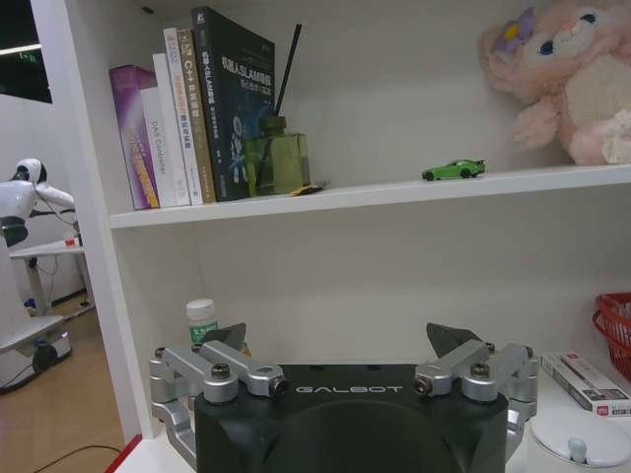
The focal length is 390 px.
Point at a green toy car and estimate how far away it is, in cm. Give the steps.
Location: (454, 170)
Edges: (422, 173), (487, 167)
Span in pixels = sqrt((487 - 422)^2 + (173 - 167)^2) = 65 px
True span ≈ 8.3 cm
Distance = focal length * true span / span in pixels = 390 * 8.3 / 65 = 49.8 cm
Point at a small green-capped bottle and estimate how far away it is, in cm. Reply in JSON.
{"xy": [202, 317], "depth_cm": 55.4}
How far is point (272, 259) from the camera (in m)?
0.752
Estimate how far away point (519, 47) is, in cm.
56.8
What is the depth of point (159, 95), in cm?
53.7
